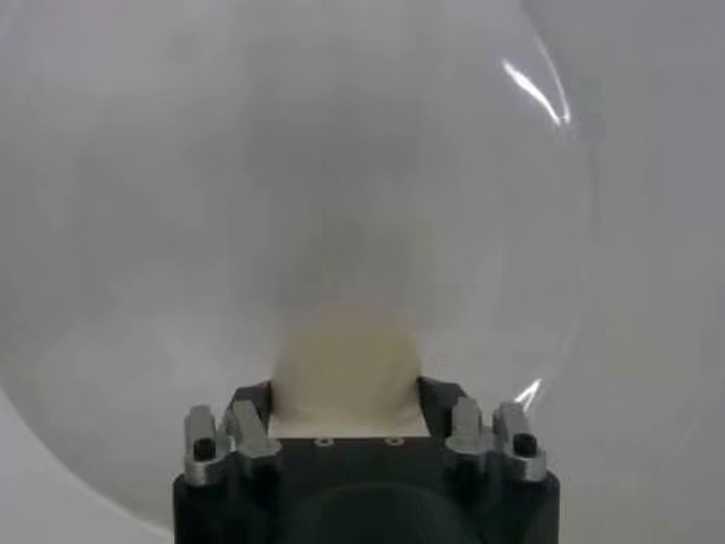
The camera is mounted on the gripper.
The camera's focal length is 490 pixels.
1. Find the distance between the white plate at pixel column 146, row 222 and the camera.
0.224 m
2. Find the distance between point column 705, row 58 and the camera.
0.339 m
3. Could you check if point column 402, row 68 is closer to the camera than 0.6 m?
yep
